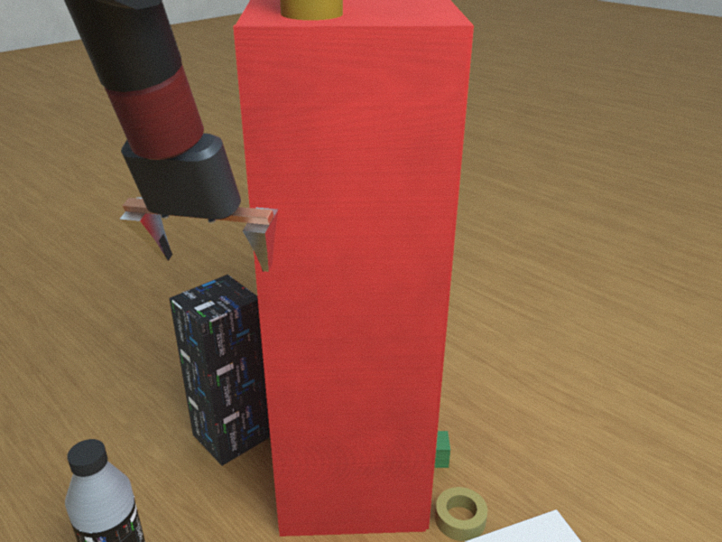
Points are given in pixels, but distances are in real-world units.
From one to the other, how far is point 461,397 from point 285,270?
427 mm

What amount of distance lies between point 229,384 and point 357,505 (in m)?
0.186

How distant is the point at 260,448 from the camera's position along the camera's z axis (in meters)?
0.787

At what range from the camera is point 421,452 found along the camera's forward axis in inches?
24.76

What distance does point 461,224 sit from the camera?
1.283 m

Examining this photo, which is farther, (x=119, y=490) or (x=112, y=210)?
(x=112, y=210)

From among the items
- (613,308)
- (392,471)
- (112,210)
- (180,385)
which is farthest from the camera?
(112,210)

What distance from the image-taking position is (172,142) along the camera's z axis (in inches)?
14.79

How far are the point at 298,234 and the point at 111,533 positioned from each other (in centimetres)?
31.5

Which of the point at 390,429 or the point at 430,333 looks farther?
the point at 390,429

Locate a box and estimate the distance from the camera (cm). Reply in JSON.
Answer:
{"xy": [222, 366], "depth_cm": 70.1}

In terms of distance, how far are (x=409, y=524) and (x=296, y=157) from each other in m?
0.412

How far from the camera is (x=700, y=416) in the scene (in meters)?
0.836

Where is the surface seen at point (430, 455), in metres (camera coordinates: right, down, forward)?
(0.067, 0.176, 0.632)

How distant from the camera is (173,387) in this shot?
879 mm

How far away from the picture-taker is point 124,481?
0.584 metres

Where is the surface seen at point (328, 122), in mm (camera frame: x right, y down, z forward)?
(-23, -102, 458)

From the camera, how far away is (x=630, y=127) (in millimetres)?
1765
